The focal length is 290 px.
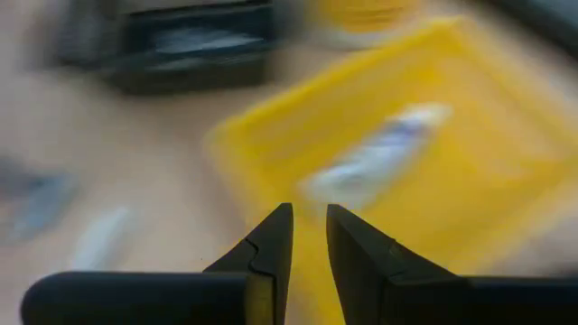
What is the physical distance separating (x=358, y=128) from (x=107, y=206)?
0.174m

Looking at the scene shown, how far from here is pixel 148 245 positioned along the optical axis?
0.184m

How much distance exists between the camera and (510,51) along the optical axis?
0.721 feet

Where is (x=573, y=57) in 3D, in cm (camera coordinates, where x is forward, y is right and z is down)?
(21.1, 20.7, -7.8)

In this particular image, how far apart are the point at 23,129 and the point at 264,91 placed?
18.5 centimetres

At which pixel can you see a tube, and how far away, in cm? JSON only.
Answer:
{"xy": [375, 153], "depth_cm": 17.3}

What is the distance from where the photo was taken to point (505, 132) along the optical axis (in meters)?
0.179

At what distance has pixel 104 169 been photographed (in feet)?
0.672

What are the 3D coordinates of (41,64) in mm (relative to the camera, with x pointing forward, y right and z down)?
(244, -205, -84)

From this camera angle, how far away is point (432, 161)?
0.621ft

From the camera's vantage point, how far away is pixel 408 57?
0.545ft

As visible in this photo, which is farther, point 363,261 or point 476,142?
point 476,142

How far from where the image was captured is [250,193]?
18.2 centimetres

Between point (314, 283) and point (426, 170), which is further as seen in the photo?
point (426, 170)

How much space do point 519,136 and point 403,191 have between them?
0.244 feet

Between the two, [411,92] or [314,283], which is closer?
[314,283]

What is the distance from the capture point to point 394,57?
16.2cm

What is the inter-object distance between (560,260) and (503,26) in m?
0.174
